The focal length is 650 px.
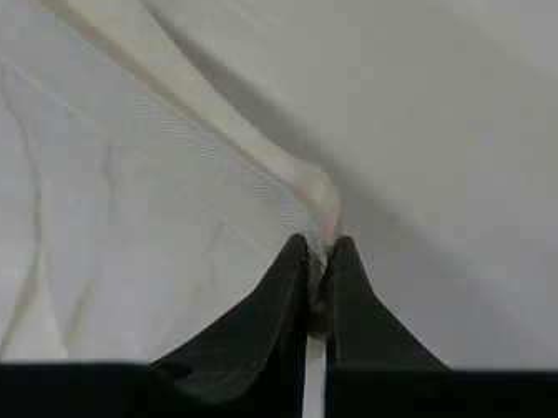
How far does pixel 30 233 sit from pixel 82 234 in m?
0.024

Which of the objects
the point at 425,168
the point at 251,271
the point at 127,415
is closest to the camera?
the point at 127,415

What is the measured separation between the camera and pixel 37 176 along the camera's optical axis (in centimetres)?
32.3

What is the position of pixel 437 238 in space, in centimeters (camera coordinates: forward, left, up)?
(33.5, -8.3, -1.5)

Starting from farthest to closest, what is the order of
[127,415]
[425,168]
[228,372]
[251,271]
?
[425,168]
[251,271]
[228,372]
[127,415]

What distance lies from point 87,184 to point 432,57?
0.602 feet

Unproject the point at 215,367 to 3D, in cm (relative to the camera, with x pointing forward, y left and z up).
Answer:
(8.0, 0.7, -1.9)

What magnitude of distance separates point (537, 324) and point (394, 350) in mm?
282

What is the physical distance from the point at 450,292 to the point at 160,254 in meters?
0.148

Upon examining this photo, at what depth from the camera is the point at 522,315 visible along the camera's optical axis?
0.335m

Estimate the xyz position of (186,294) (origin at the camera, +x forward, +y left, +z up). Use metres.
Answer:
(0.321, 0.043, -0.040)

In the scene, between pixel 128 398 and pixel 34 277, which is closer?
pixel 128 398

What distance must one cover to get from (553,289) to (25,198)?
0.270 meters

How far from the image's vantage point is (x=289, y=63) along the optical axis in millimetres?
333

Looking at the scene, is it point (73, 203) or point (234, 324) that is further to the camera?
point (73, 203)

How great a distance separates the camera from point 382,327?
0.092 meters

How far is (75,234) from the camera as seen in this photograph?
0.326m

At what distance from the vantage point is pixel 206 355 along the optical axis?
0.277 ft

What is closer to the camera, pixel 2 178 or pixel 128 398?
pixel 128 398

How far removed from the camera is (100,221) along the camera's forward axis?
32.3 centimetres

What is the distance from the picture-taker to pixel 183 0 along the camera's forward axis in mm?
333

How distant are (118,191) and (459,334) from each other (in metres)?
0.186

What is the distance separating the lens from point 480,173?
332 mm
